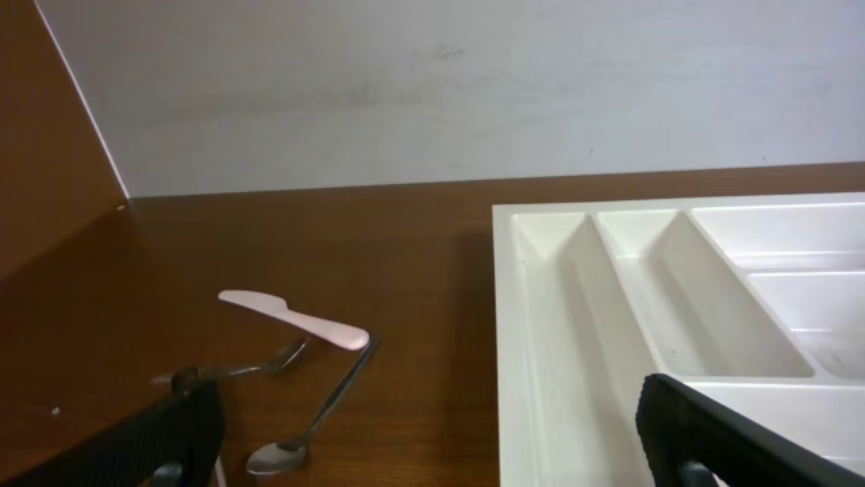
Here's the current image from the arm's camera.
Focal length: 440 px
Is the metal spoon at x=280, y=455 sitting left or right of the fingertips?
Answer:
left
Is the pale pink plastic knife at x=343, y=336 sitting left or right of the fingertips?
Answer:
left
Is the tray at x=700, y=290 sitting left or right of the fingertips?
Answer:
right
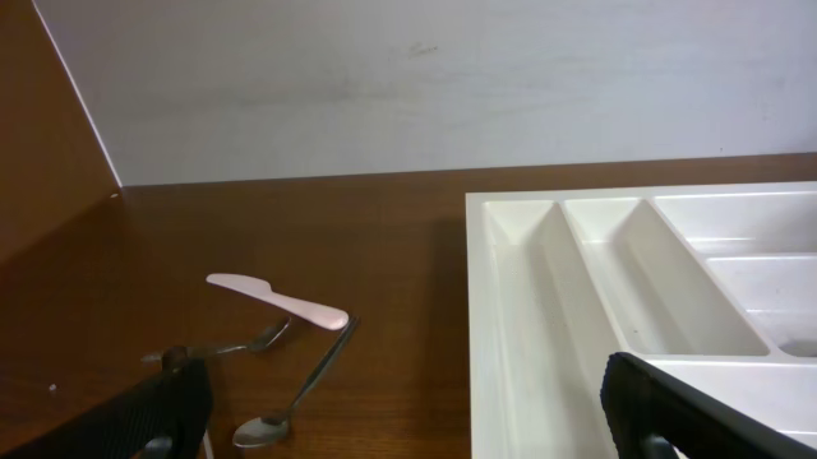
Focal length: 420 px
Is the metal spoon at x=262, y=431 sitting left or right of the fingertips?
Answer:
left
Is the pale pink plastic knife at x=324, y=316 sitting left or right of the fingertips?
Answer:
left
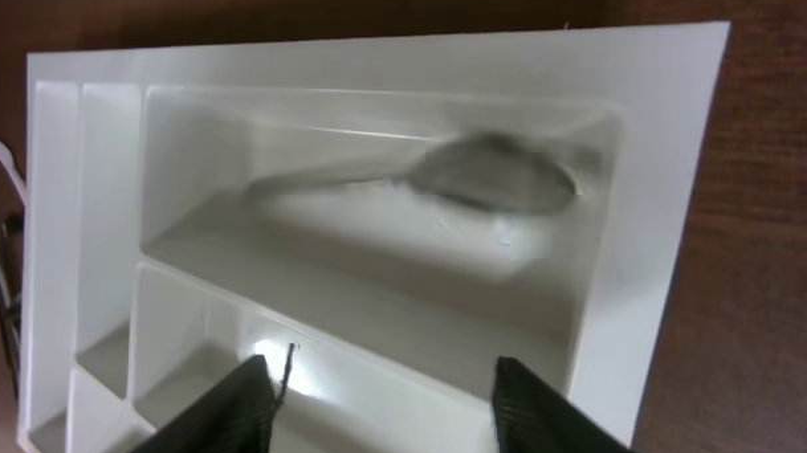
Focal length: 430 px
Is the spoon at x=484, y=172 sitting left or right of the fingertips?
Answer:
right
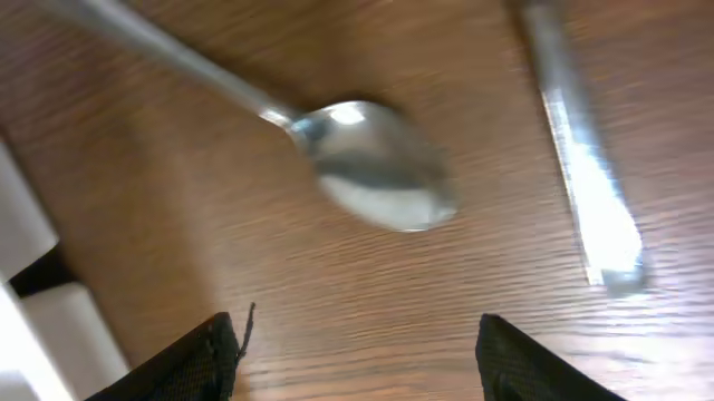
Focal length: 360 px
Is the spoon at x=380, y=170 sitting left or right of the fingertips?
Answer:
right
